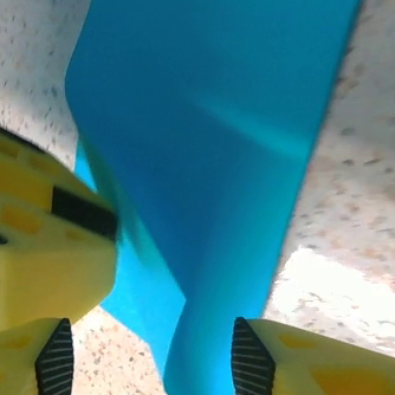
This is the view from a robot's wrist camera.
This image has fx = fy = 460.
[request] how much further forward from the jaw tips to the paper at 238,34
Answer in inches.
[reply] ~3 inches.
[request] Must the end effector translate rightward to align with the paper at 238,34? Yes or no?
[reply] Yes.
